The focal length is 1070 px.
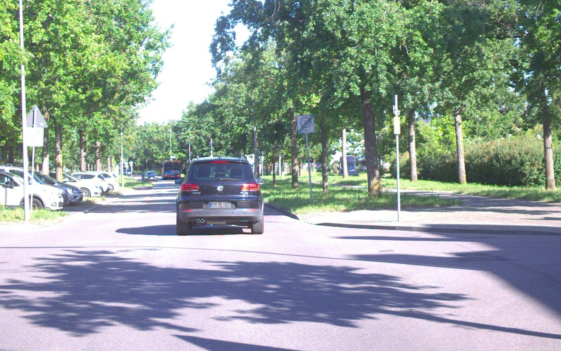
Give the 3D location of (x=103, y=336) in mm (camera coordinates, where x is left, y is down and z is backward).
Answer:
(1506, 1359, -9095)

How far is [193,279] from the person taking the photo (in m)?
13.2

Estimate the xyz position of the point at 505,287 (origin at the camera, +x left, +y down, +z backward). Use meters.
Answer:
(-2.51, 1.25, -12.00)

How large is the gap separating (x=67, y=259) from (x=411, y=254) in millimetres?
5274

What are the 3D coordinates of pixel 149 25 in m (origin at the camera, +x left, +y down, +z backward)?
(5.97, -6.77, -48.56)

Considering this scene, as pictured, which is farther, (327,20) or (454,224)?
(327,20)

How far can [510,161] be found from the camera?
53.0 meters

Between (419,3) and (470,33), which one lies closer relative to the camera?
(470,33)

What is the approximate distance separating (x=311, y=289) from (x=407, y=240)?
796 centimetres

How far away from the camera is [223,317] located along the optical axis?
10059 mm

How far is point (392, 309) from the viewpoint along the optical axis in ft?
34.8

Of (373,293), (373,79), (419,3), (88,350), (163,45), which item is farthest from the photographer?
(163,45)

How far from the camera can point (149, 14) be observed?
1889 inches

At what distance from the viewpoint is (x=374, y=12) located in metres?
29.8

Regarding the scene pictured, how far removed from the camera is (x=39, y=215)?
3214cm

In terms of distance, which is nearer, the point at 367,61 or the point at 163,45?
the point at 367,61

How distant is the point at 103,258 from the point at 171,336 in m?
7.69

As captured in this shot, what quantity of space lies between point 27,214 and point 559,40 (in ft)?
53.8

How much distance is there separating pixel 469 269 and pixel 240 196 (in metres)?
8.33

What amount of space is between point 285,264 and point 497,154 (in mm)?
44568

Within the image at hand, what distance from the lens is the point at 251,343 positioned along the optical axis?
868 centimetres

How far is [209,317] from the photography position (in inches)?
400

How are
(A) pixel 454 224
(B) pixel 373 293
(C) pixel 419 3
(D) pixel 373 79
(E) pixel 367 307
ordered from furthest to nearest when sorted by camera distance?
1. (C) pixel 419 3
2. (D) pixel 373 79
3. (A) pixel 454 224
4. (B) pixel 373 293
5. (E) pixel 367 307
